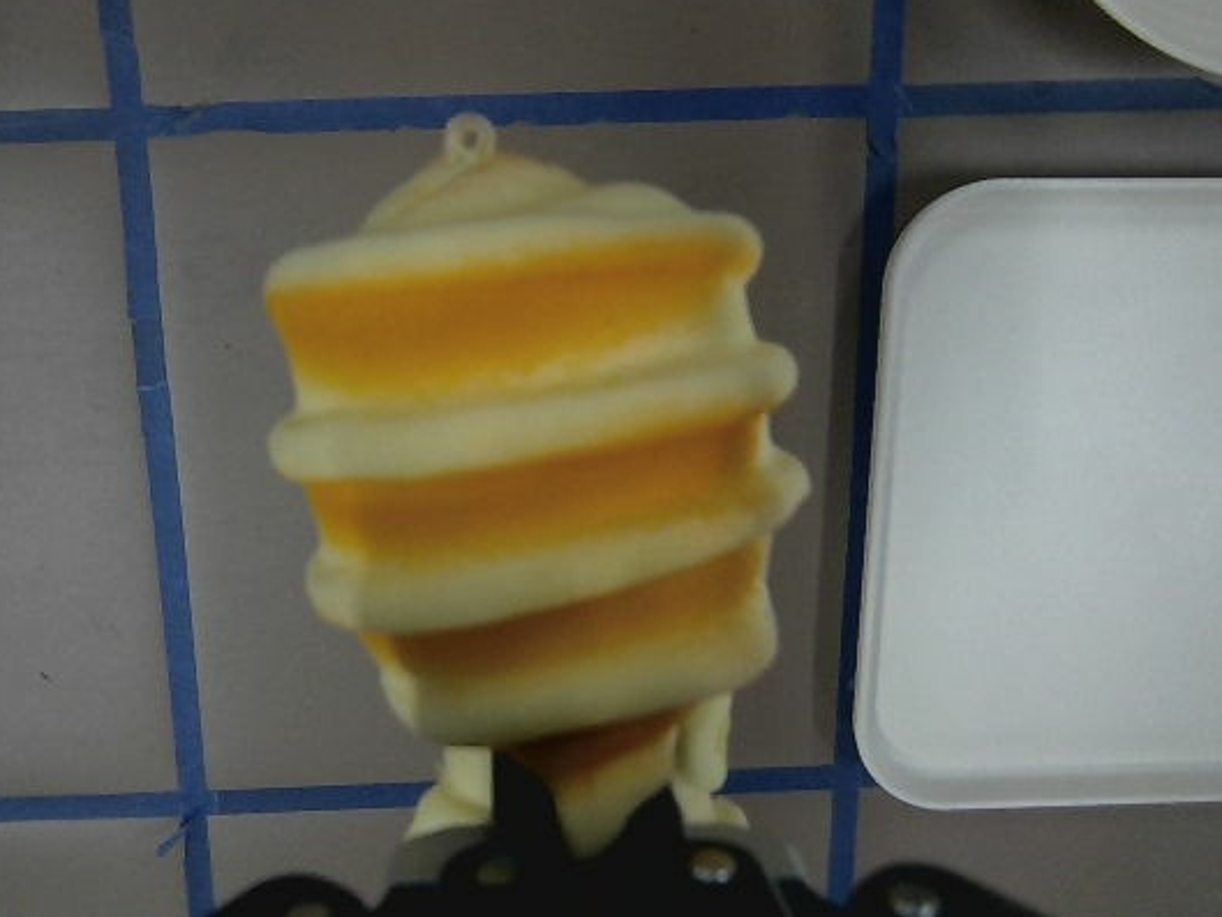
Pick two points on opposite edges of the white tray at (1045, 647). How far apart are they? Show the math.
Physical size ≈ 22.5 cm
Edge pixels: (1040, 181), (1040, 802)
Size in pixels = 802 - 181 = 621 px
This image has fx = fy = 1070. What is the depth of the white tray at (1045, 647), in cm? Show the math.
Distance = focal length · physical size / size in pixels = 1070 · 22.5 / 621 = 38.8 cm
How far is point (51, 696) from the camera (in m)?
0.381
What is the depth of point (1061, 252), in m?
0.351
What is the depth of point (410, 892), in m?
0.114
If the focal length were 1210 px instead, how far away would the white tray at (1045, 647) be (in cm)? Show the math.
Distance = focal length · physical size / size in pixels = 1210 · 22.5 / 621 = 43.8 cm
